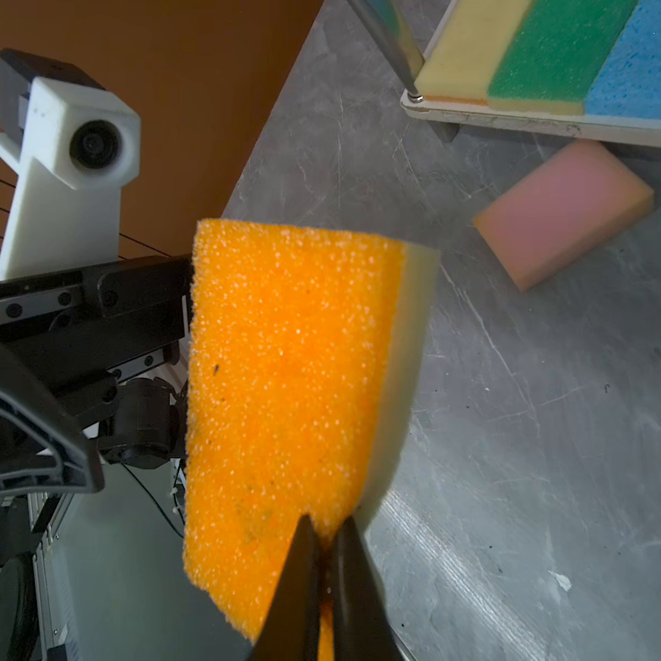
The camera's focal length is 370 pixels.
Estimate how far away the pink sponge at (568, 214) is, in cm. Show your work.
Real size ≈ 7.3 cm
Opposite edges: (537, 169), (591, 247)
Size in the image = √((591 − 537)² + (247 − 169)²) = 95 px
Depth = focal length × real size / size in the image = 370 × 7.3 / 95 = 28.4 cm
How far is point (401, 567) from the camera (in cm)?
31.6
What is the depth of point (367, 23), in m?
0.294
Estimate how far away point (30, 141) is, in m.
0.136
